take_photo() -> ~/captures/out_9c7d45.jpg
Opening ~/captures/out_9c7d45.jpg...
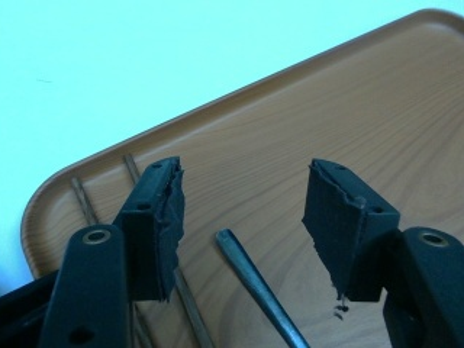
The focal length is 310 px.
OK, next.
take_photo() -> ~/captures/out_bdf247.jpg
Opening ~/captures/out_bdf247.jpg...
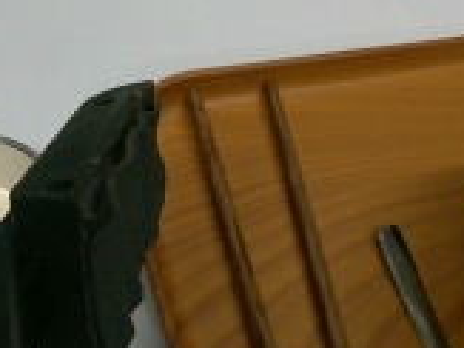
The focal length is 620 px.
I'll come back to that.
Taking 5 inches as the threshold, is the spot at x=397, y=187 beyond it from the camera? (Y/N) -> Y
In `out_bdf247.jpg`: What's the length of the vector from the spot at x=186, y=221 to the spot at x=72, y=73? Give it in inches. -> Around 2.8 inches
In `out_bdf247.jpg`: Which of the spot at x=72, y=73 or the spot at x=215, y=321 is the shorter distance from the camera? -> The spot at x=215, y=321
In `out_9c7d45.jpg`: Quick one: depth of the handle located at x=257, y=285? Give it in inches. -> Around 6.0 inches
